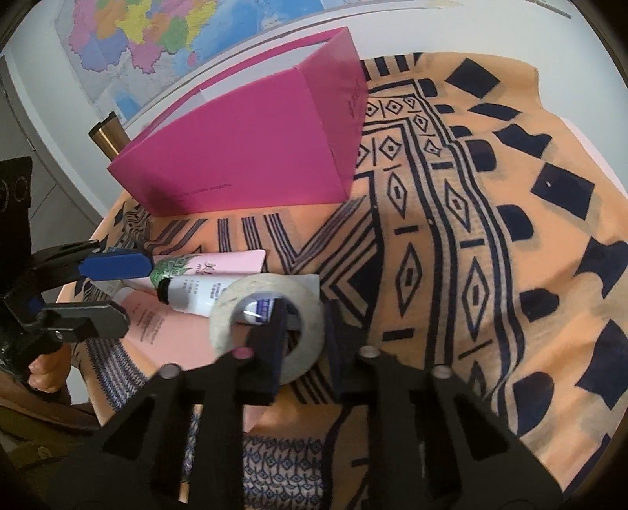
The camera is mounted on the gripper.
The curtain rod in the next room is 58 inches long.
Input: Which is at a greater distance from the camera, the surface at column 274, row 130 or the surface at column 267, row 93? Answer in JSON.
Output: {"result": "surface at column 274, row 130"}
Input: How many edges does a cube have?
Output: A cube has 12 edges.
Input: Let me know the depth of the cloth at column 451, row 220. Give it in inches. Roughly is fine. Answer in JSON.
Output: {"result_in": 5}
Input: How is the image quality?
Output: The image is a little soft, but the main objects are easy to make out.
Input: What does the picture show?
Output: A gripper is in front of a roll of tape, some tubes and a pink box on a patterned cloth, with a map on the wall behind.
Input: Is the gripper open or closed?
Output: The gripper at the bottom of the photo is open.
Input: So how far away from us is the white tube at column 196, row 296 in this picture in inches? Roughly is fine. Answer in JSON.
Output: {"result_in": 5}
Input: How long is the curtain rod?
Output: The curtain rod is 58 inches long.
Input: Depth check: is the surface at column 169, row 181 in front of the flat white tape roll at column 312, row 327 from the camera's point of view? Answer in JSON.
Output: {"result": false}
